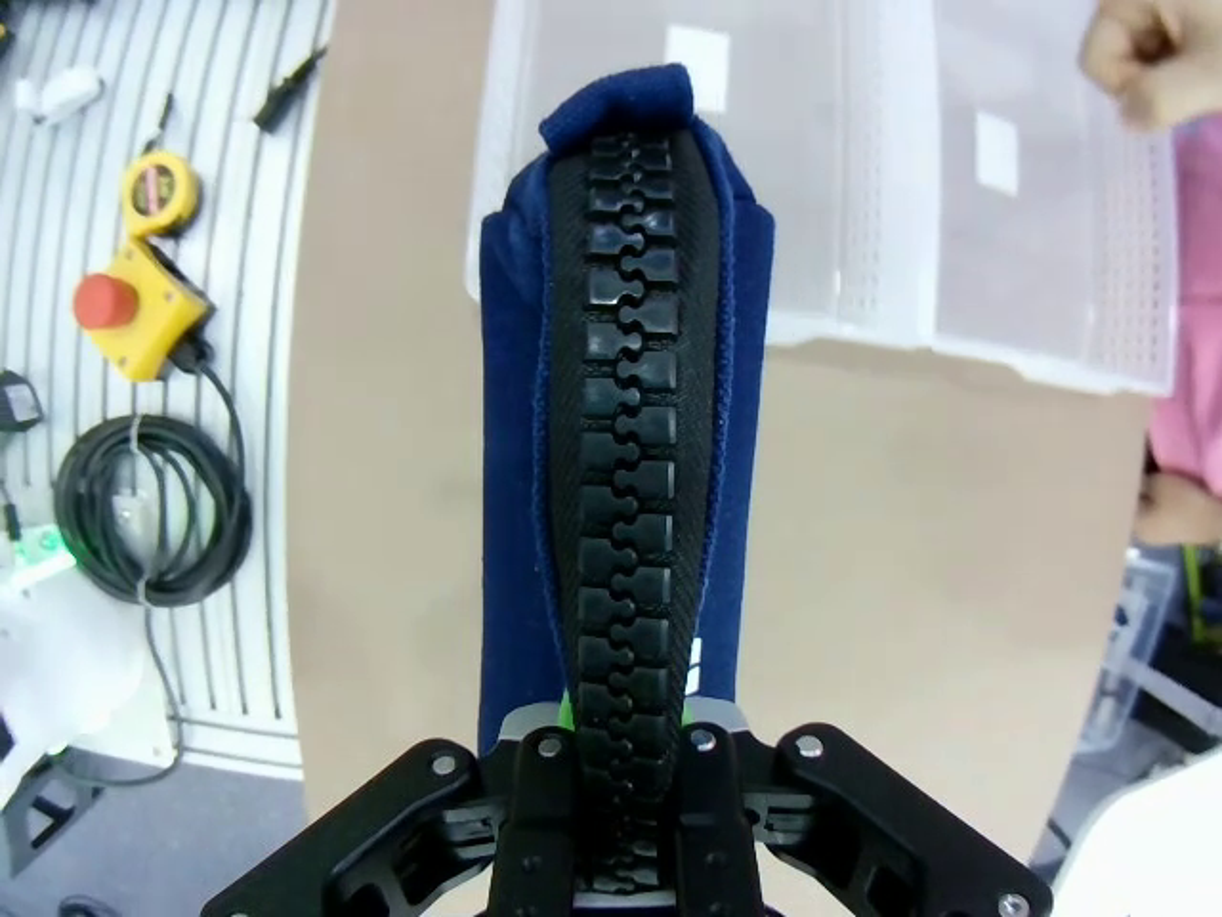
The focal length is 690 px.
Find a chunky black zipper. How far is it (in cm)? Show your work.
Position in the image: (634, 205)
Edge pixels: (550, 512), (704, 513)
Apparent span = sqrt((704 - 550)^2 + (513 - 512)^2) = 154 px
True span ≈ 2.1 cm
Depth = focal length * true span / apparent span = 690 * 2.1 / 154 = 9.4 cm
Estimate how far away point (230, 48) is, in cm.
41.5
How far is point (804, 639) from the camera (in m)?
0.407
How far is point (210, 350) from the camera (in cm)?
45.1
